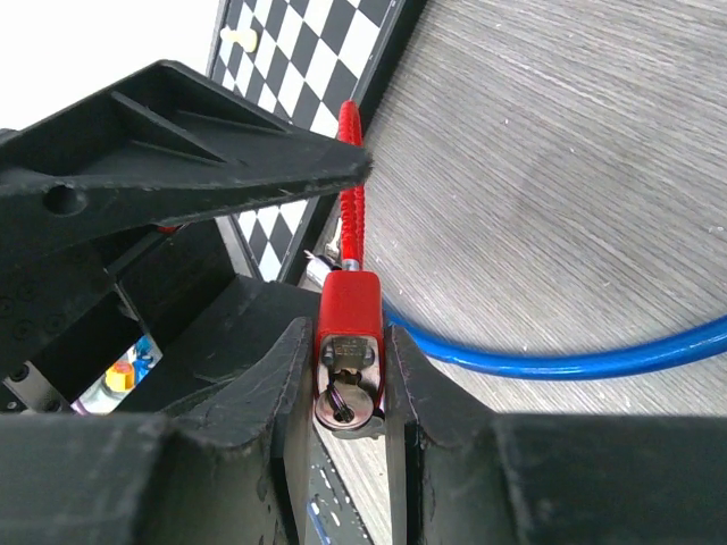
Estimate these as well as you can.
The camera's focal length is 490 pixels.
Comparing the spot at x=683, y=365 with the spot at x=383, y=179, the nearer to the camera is the spot at x=683, y=365.
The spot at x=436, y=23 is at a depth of 12.1 inches.
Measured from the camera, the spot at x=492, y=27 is 10.7 inches away.
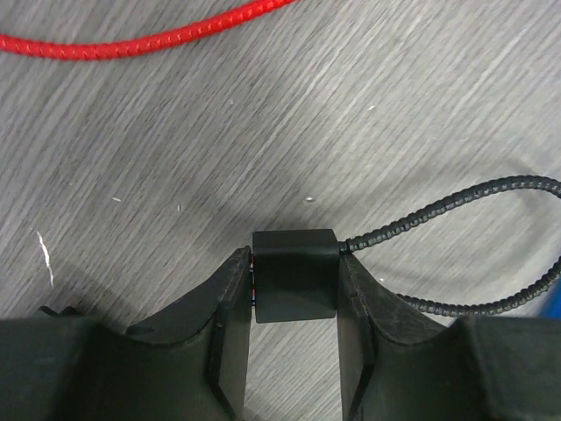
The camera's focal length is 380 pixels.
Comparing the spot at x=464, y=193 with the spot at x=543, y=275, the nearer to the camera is the spot at x=464, y=193.
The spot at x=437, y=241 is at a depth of 6.7 inches.
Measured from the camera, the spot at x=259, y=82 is 5.7 inches away.
